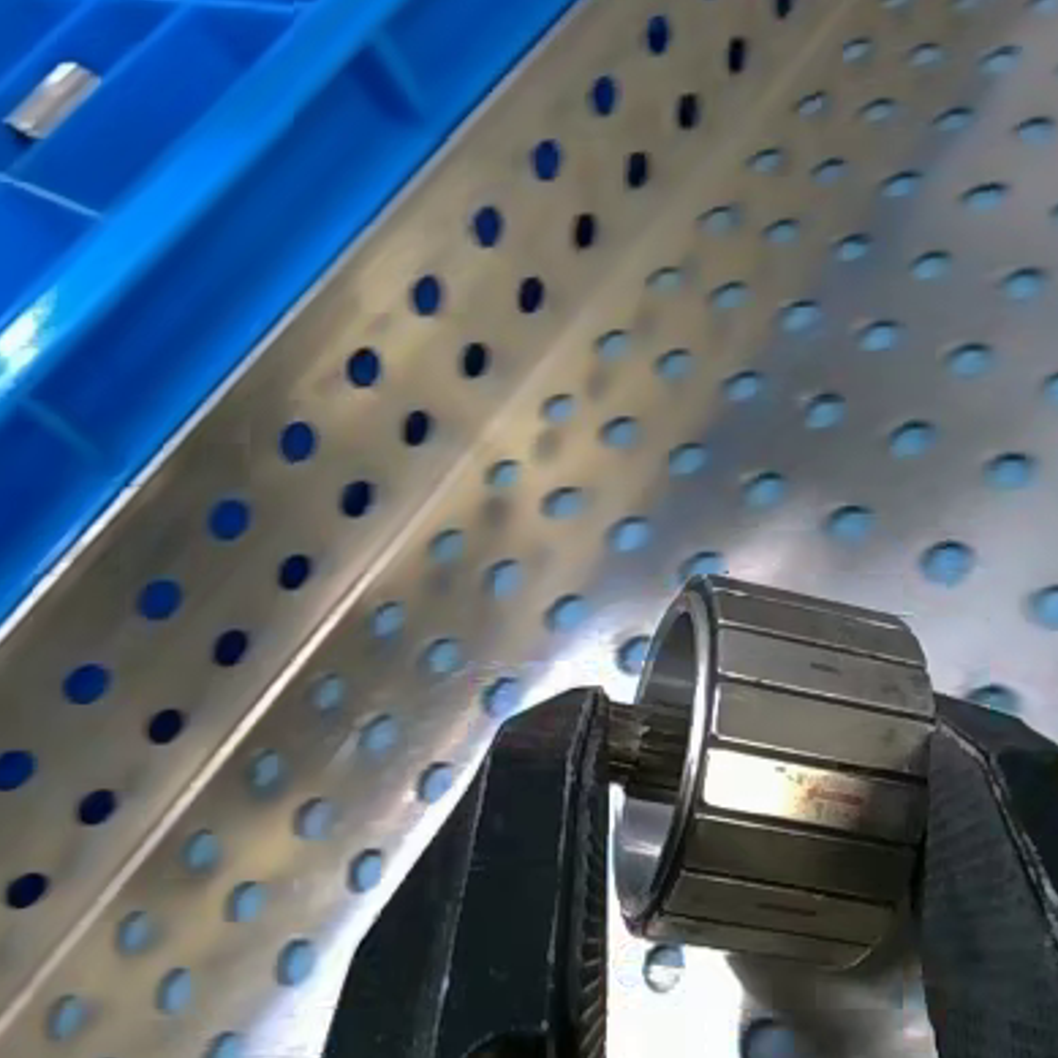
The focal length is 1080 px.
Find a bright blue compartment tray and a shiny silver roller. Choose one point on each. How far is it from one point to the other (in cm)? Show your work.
Bright blue compartment tray: at (186, 197), depth ≈ 13.8 cm
Shiny silver roller: at (771, 738), depth ≈ 9.2 cm
Gap in the image plane ≈ 9.6 cm
Depth gap = 13.8 - 9.2 = 4.6 cm
Straight-line distance = sqrt(gap in the image plane^2 + depth gap^2) = sqrt(9.6^2 + 4.6^2) = 10.6 cm
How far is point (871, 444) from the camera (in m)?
0.16
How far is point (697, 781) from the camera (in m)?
0.09
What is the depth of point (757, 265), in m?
0.19
